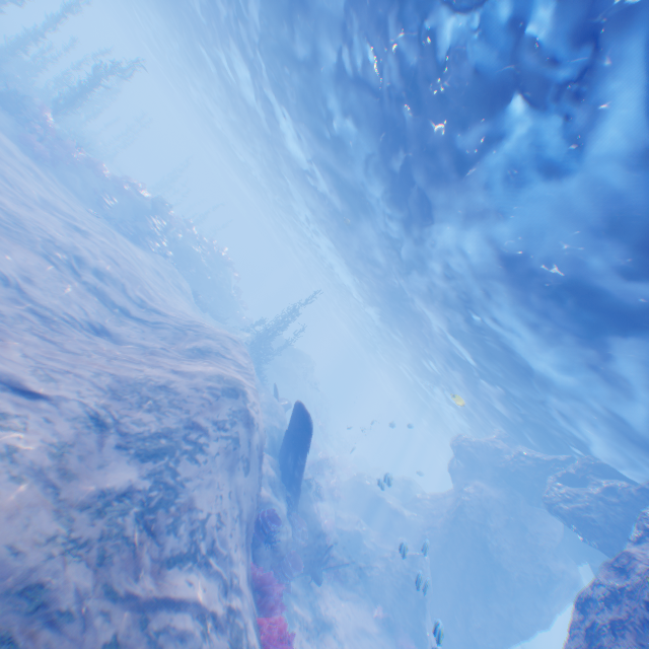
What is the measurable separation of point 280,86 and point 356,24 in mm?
8655

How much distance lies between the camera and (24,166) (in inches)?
600

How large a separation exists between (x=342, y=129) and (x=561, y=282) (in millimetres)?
10997

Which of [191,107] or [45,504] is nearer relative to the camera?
[45,504]

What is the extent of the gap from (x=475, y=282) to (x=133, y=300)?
14104 mm

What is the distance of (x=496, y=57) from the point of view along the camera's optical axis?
280 inches

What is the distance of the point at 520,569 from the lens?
17.6 m

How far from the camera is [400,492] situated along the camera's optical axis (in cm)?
2936

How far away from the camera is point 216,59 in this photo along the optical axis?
22.8m

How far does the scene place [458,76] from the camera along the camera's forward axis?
8164 mm

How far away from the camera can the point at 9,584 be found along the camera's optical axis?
10.7 ft

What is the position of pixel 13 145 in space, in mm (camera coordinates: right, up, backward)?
(-15265, 8791, -15938)

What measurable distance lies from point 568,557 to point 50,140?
38423mm

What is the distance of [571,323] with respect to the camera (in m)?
10.5

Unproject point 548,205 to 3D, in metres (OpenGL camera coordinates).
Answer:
(5.81, 3.10, -8.43)

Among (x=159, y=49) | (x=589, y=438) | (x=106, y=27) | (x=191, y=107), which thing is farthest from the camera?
(x=106, y=27)

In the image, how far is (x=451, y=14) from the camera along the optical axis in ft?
24.0

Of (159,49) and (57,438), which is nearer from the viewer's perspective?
(57,438)

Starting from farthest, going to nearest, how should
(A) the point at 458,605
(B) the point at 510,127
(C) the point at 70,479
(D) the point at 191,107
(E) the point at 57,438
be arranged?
(D) the point at 191,107 → (A) the point at 458,605 → (B) the point at 510,127 → (E) the point at 57,438 → (C) the point at 70,479

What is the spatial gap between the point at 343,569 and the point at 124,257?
66.3ft

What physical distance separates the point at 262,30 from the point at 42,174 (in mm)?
13218

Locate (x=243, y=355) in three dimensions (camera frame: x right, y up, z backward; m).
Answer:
(-3.39, -1.30, -13.64)
